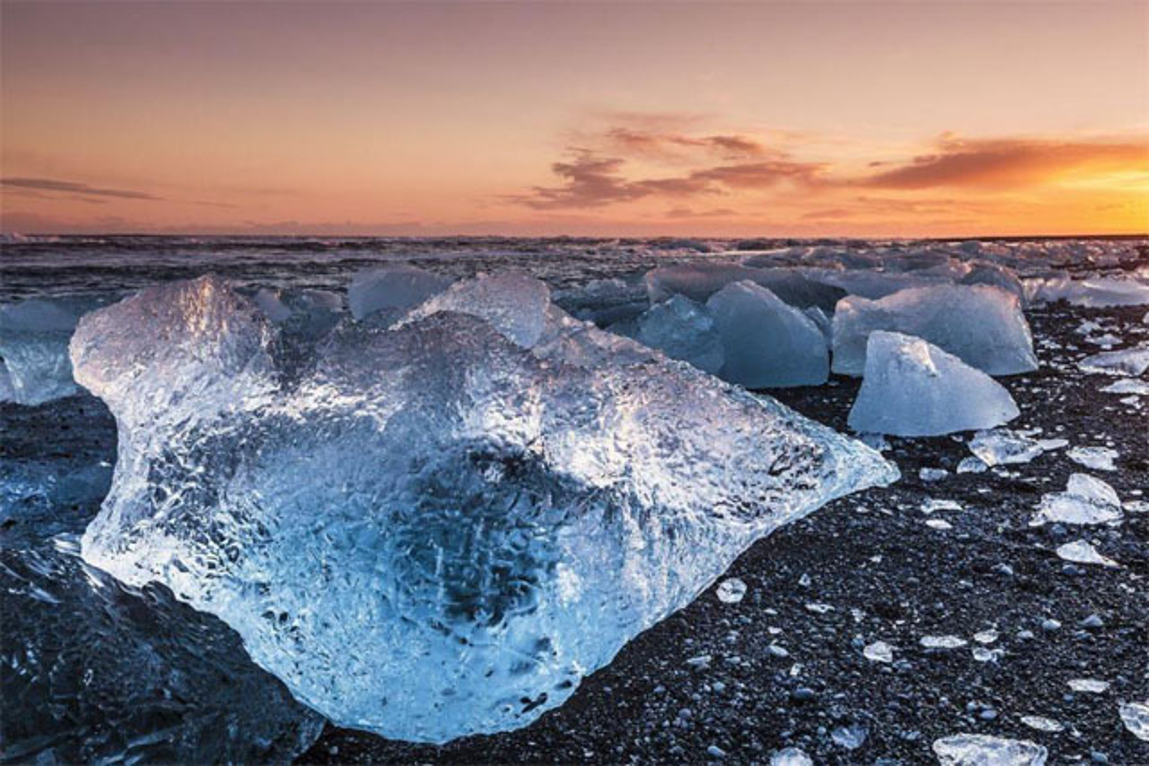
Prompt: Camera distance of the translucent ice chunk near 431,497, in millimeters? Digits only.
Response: 1083

